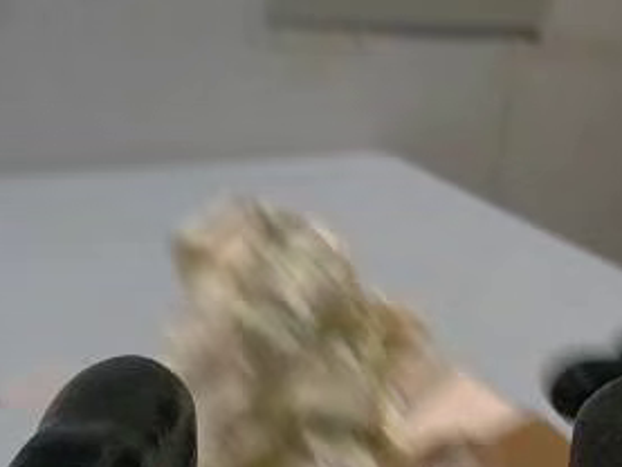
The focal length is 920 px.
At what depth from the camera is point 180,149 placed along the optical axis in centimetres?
86.4

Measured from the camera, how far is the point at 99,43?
851 mm

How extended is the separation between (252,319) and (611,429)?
0.209 meters

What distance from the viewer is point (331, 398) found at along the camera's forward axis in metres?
0.320

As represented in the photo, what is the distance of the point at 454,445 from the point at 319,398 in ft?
0.162

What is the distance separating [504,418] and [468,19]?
63.7 cm

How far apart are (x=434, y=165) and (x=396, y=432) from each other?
2.008 ft

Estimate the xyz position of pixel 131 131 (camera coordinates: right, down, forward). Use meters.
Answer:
(-0.165, -0.092, 0.858)

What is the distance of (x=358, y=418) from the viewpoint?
1.061 ft

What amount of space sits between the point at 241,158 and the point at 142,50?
0.131 metres

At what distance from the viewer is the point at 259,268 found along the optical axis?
1.003 ft

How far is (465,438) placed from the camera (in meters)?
0.306

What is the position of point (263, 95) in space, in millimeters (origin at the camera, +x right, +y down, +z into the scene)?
(-43, -127, 869)

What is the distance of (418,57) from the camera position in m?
0.893

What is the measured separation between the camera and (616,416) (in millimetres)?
96

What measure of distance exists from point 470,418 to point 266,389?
0.276 ft

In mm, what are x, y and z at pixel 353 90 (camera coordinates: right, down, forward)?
(41, -133, 884)

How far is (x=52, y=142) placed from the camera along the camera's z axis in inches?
33.58
